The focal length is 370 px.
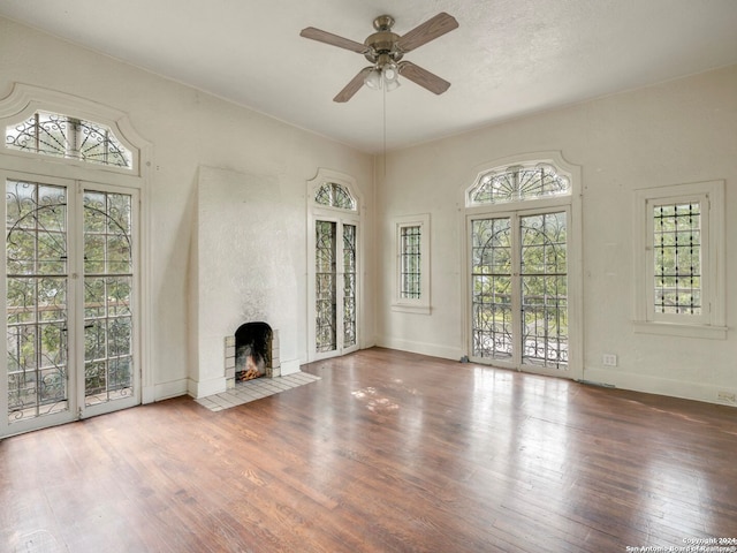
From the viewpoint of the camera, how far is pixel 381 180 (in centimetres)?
639

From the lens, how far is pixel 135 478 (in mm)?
2443

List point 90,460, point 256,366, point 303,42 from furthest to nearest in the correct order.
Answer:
point 256,366 > point 303,42 > point 90,460

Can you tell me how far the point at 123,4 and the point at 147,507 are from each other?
3491 millimetres

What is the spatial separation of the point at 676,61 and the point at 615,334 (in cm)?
284

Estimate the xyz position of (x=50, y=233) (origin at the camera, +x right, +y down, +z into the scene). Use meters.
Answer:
(-2.79, -0.38, 3.22)

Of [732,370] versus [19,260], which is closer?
[19,260]

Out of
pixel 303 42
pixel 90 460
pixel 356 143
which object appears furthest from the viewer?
pixel 356 143

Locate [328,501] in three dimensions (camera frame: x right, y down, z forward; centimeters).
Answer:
(-24, 135, 221)

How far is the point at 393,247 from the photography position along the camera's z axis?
20.4 feet

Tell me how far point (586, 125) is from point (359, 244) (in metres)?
3.51

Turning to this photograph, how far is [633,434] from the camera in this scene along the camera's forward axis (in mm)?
3049

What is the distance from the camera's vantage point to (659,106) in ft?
13.0

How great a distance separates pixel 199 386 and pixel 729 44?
19.7 feet

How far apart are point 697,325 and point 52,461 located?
19.1 ft

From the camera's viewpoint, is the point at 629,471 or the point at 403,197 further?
the point at 403,197

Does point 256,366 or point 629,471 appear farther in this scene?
point 256,366

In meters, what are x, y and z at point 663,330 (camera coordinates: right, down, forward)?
(3.19, 0.58, 3.97)

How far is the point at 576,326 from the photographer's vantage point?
14.8 feet

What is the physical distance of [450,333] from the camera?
5586 mm

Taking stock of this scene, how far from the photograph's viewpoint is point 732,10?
2809 millimetres

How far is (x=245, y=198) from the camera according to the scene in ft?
14.3

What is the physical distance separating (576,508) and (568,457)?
622 mm
